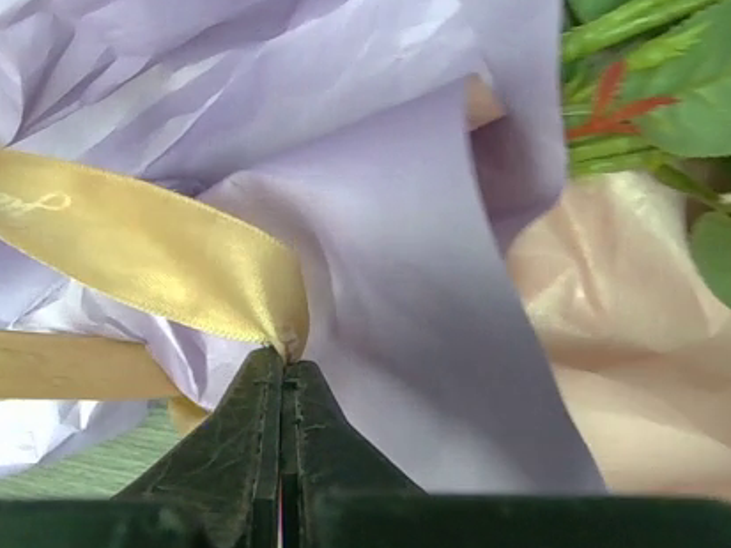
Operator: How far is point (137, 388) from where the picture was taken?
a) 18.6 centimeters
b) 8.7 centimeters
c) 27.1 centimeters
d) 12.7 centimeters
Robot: a) 18.6 centimeters
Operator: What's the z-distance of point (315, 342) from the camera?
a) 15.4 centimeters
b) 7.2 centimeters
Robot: a) 15.4 centimeters
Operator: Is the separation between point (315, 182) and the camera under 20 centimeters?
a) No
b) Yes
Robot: b) Yes
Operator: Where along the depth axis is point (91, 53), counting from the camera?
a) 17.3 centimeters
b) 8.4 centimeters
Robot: a) 17.3 centimeters
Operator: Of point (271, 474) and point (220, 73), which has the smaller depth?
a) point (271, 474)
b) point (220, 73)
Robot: a) point (271, 474)
